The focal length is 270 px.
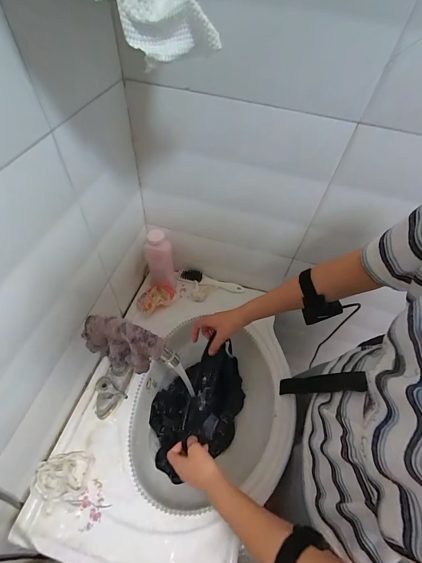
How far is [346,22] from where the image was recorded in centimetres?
30.8

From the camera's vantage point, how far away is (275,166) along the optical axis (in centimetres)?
48.7

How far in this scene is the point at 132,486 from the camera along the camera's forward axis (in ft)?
1.623

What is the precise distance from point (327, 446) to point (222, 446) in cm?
26.5

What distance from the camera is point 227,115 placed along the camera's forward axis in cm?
44.1

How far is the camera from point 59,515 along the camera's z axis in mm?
460

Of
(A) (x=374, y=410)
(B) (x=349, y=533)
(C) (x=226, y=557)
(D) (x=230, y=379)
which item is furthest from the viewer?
(D) (x=230, y=379)

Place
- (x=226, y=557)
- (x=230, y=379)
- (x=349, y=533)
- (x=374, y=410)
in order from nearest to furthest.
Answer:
(x=374, y=410) < (x=349, y=533) < (x=226, y=557) < (x=230, y=379)

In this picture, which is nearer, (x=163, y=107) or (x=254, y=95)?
(x=254, y=95)

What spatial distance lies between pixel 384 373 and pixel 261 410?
39.0 centimetres

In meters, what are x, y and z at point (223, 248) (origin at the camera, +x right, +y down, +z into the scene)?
(0.032, -0.083, 0.695)

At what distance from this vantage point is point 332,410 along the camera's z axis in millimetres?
426

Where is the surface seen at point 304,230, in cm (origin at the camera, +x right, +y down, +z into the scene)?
(19.8, -10.8, 57.8)

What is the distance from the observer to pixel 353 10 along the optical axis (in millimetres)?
302

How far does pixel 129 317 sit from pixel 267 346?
355 millimetres

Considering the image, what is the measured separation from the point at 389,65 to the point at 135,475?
0.740m

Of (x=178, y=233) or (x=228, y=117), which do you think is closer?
(x=228, y=117)

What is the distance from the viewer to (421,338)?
276mm

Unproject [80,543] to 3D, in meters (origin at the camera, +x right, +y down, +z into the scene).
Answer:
(-0.208, 0.419, 0.440)

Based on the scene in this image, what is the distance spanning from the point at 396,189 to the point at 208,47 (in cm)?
36.0

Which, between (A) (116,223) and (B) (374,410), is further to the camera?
(A) (116,223)

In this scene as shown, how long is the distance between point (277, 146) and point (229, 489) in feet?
1.790

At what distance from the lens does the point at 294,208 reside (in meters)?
0.543
